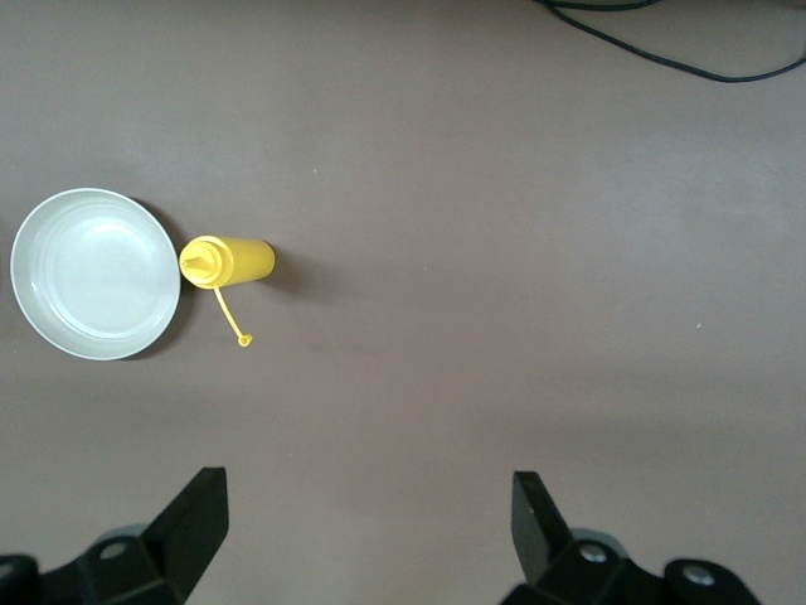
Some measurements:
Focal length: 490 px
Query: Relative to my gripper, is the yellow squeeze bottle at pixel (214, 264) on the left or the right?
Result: left
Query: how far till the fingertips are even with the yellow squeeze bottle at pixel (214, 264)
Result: 29.6 centimeters
